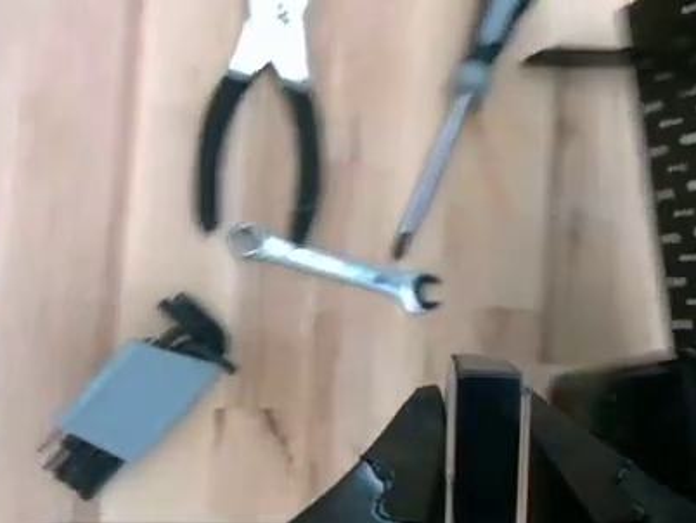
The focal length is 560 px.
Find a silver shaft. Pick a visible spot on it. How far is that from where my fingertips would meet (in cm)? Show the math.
Where the fingertips would meet: at (479, 408), depth ≈ 10.9 cm
Silver shaft: at (425, 193), depth ≈ 30.8 cm
Ahead = object depth - fingertip depth = 30.8 - 10.9 = 19.9 cm
Right of the fingertips ≈ -1.1 cm
Down from the fingertips ≈ -8.5 cm
Total distance = √(ahead² + right² + down²) = √(19.9² + (-1.1)² + (-8.5)²) = 21.7 cm
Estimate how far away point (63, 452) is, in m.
0.245
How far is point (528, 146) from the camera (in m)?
0.333
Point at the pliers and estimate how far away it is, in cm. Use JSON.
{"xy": [274, 33], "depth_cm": 27.7}
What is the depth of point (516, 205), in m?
0.329
